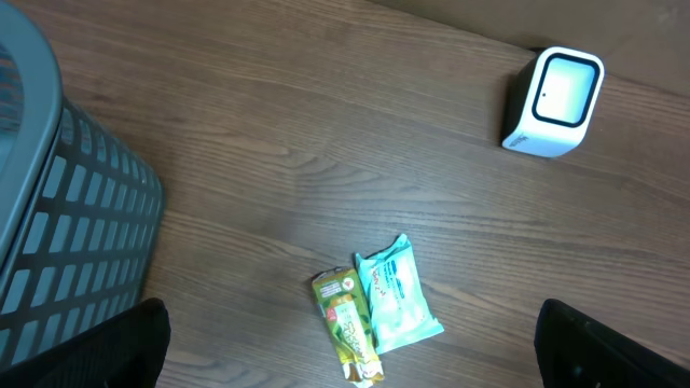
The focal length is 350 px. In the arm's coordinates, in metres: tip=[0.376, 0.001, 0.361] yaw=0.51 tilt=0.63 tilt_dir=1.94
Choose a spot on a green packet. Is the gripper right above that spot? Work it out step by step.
Green packet: at (336, 285)
Spot straight below the gripper: (315, 268)
Error right in the image ≈ 0.026 m
Error up in the image ≈ -0.018 m
Image right, in the arm's axes = (cos(yaw), sin(yaw)) = (cos(0.51), sin(0.51)) = (0.873, 0.488)
Image up, in the arm's axes = (-sin(yaw), cos(yaw)) = (-0.488, 0.873)
Move = error right * image right + error up * image up = 0.026 * (0.873, 0.488) + (-0.018) * (-0.488, 0.873) = (0.031, -0.003) m
Goal = tip + move = (0.376, 0.001) + (0.031, -0.003) = (0.407, -0.002) m
Length of the move = sqrt(0.031^2 + (-0.003)^2) = 0.031 m
Lined up (within 0.02 m)? 0.031 >= 0.02, so no
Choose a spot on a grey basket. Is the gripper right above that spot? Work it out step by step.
Grey basket: at (82, 199)
Spot straight below the gripper: (315, 268)
Error right in the image ≈ -0.175 m
Error up in the image ≈ 0.054 m
Image right, in the arm's axes = (cos(yaw), sin(yaw)) = (cos(0.51), sin(0.51)) = (0.873, 0.488)
Image up, in the arm's axes = (-sin(yaw), cos(yaw)) = (-0.488, 0.873)
Move = error right * image right + error up * image up = -0.175 * (0.873, 0.488) + 0.054 * (-0.488, 0.873) = (-0.179, -0.038) m
Goal = tip + move = (0.376, 0.001) + (-0.179, -0.038) = (0.197, -0.037) m
Length of the move = sqrt((-0.179)^2 + (-0.038)^2) = 0.183 m
Lined up (within 0.02 m)? 0.183 >= 0.02, so no
